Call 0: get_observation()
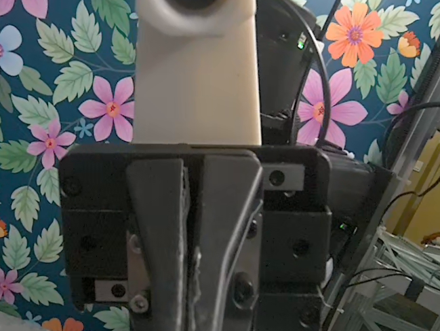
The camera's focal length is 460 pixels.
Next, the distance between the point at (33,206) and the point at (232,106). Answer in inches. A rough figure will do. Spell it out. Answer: Twenty-four inches
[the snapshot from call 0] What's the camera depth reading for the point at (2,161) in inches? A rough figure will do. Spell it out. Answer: Twenty-seven inches
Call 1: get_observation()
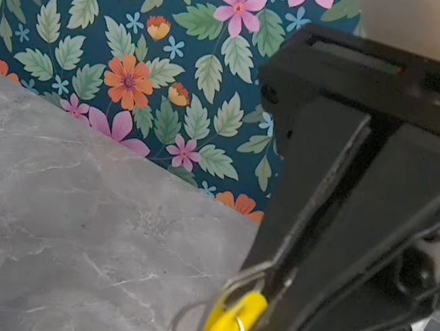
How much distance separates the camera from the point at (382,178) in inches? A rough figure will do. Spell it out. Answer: Five inches
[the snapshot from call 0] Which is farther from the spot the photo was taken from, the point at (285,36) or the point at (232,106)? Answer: The point at (285,36)
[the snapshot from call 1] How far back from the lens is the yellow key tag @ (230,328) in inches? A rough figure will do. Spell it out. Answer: Four inches
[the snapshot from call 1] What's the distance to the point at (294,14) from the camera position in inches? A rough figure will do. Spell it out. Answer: Twenty-five inches
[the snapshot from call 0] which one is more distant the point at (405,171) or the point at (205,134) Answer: The point at (405,171)
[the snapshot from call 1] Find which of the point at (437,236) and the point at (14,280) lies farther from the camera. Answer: The point at (14,280)
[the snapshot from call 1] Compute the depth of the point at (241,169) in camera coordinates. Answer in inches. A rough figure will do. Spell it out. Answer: Thirty inches
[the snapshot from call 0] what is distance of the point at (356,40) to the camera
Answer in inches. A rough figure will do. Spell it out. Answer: Twenty-nine inches
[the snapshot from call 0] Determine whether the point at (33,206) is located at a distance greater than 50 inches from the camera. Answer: No
